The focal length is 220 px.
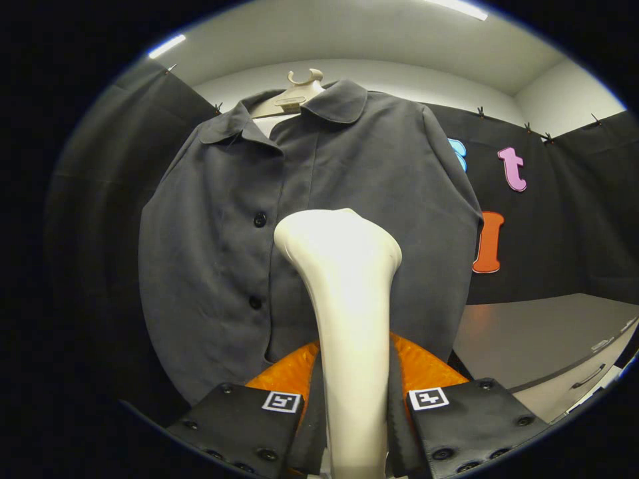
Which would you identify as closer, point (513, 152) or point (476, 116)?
point (513, 152)

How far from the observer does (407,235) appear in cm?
19.5

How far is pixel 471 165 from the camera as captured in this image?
2.607 feet

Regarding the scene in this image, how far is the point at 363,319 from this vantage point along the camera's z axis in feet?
0.357

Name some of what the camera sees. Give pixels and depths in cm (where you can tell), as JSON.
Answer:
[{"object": "pale hanger", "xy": [293, 96]}, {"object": "grey desk", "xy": [544, 332]}, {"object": "cream garment steamer", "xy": [351, 319], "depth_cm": 10.9}, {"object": "dark grey shirt", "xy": [225, 233], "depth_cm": 22.9}]

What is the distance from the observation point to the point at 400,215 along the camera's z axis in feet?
0.658

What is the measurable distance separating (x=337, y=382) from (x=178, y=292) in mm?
231

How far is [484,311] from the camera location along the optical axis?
0.303 m

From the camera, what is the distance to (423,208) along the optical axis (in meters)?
0.196

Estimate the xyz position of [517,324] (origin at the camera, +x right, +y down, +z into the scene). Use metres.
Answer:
(0.323, 0.166, 0.222)

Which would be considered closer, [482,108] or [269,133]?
[269,133]

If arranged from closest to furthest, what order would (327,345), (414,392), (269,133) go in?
(414,392), (327,345), (269,133)

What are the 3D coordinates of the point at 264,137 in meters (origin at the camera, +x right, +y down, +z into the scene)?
(-0.073, -0.142, 0.235)

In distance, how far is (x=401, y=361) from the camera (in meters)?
0.094

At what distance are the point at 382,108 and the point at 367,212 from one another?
0.178m

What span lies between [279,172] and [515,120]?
2031mm

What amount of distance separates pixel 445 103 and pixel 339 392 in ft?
5.888

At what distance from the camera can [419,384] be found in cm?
6.9
